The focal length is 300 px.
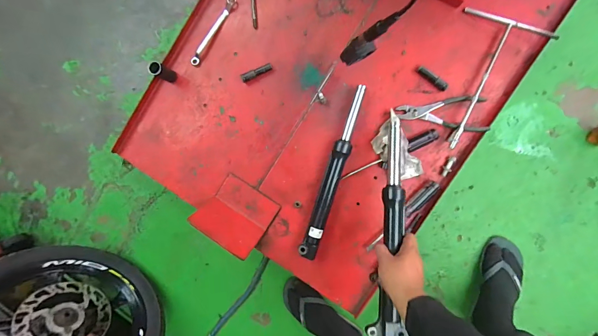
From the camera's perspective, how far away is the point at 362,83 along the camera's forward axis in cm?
70.2

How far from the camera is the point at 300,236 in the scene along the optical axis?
29.47 inches

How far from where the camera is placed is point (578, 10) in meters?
0.818

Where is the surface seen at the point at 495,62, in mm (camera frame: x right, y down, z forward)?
(434, -234, 676)

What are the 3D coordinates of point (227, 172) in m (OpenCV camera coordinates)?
(-0.182, 0.012, 0.752)

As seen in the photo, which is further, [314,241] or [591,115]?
[591,115]

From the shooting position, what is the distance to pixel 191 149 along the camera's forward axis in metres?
0.756

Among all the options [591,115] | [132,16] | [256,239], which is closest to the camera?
[256,239]

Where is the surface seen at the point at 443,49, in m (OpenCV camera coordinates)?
(0.331, -0.274, 0.698)

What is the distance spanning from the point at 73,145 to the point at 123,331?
63.6cm

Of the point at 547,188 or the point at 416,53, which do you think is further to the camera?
the point at 547,188

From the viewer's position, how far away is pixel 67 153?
100.6cm

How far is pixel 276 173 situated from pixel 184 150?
0.797ft

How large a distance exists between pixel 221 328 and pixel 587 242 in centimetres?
106.8

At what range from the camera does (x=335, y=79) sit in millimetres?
713

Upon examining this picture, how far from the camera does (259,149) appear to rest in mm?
739

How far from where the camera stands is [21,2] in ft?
3.498

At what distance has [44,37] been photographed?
109.6 cm

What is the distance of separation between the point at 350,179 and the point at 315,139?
127mm

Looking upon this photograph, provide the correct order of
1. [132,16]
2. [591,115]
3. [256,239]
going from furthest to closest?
[132,16] > [591,115] > [256,239]

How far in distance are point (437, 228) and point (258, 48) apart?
68.1cm

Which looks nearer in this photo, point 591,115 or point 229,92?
point 229,92

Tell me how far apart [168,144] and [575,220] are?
1095 millimetres
